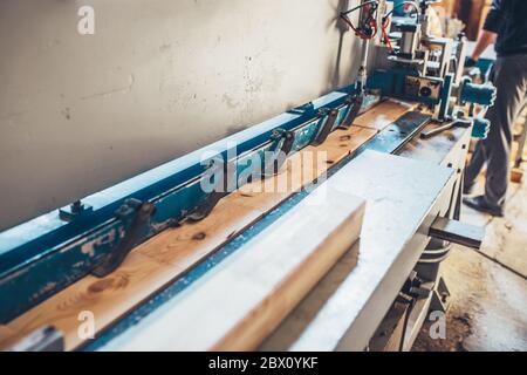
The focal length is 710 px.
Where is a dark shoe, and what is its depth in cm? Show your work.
Pixel: (483, 205)
Endpoints: (463, 198), (502, 213)
Size in pixels = sqrt((502 - 463)^2 + (213 - 198)^2) = 42 px
True size ≈ 26.0 cm
Depth = focal length * true size / size in pixels = 710 * 26.0 / 42 = 439.5 cm
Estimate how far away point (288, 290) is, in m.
1.970
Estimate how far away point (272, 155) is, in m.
2.589
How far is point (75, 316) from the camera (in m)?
1.981
